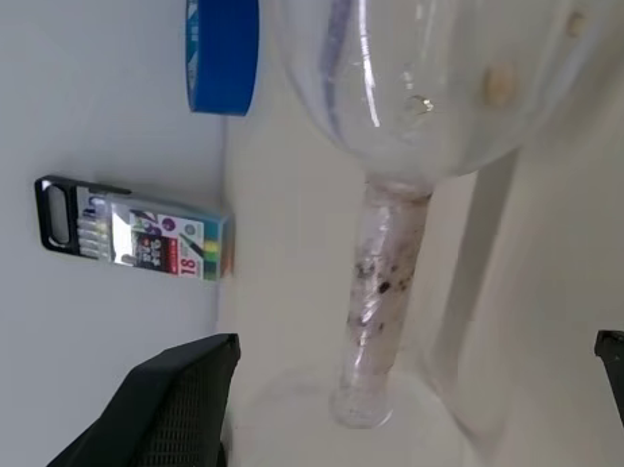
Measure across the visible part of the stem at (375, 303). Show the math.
True span ≈ 1.5 cm
Opposite edges: (349, 299), (405, 309)
Span in the image = √((405 - 349)² + (309 - 299)²) = 57 px
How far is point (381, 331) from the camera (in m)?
0.135
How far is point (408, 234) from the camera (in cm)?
12.7
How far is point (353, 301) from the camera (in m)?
0.137
